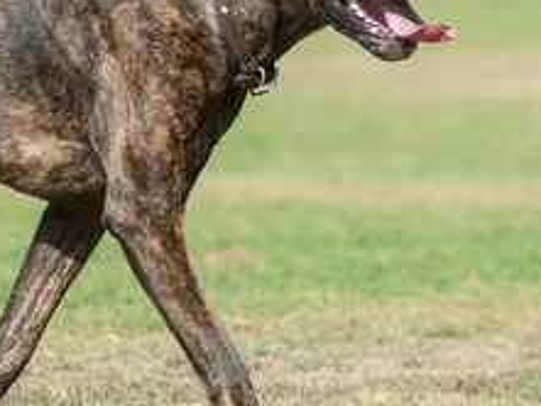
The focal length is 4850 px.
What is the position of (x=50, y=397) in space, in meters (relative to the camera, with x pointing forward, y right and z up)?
(20.86, -0.95, -0.84)

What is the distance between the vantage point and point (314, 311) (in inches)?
1037

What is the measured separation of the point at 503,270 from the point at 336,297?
2.46 m

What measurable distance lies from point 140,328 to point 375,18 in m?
8.08

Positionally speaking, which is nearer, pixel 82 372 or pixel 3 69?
pixel 3 69

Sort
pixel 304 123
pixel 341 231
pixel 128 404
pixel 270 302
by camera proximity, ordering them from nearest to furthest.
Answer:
pixel 128 404 → pixel 270 302 → pixel 341 231 → pixel 304 123

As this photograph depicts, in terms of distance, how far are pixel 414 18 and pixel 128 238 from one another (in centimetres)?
131

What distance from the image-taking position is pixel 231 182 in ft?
132

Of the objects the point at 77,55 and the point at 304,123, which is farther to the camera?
the point at 304,123

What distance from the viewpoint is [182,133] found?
1698 centimetres

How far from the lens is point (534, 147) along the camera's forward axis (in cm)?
4405

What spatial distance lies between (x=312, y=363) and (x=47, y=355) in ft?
4.20

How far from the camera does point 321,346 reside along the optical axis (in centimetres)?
2418

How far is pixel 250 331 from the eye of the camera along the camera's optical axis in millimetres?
25033

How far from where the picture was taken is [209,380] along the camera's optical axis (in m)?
16.8

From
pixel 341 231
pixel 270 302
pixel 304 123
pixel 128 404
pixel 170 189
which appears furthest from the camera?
pixel 304 123

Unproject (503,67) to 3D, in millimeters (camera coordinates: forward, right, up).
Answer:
(56877, 2725, 1592)

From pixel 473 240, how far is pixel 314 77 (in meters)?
24.5

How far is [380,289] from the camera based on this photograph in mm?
27957

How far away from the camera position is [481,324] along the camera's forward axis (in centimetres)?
2557

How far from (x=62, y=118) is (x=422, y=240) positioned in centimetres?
1512

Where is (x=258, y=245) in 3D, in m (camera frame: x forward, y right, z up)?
(31.76, -0.08, -0.28)

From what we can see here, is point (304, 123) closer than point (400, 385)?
No
